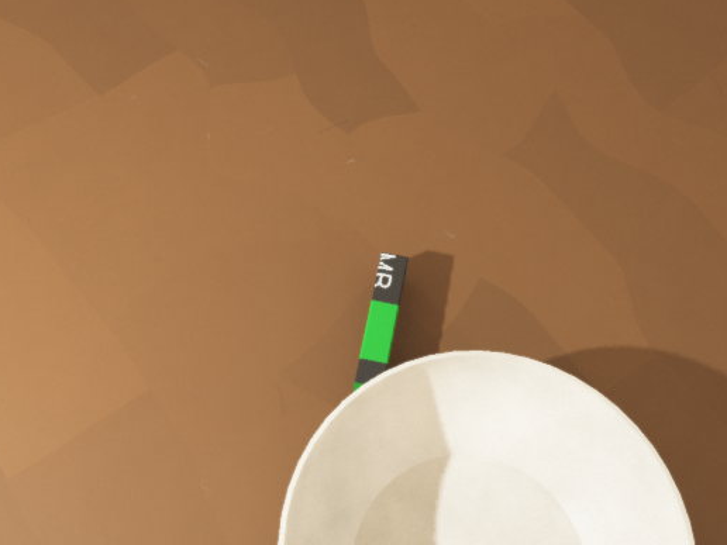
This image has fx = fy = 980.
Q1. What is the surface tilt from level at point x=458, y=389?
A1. 63 deg

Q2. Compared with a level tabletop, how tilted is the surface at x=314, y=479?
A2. 68 deg

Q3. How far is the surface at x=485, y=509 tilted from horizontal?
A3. 0 deg

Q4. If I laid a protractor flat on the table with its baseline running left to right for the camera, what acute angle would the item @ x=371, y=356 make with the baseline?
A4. 79 deg

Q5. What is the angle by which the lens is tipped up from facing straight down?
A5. 28 deg

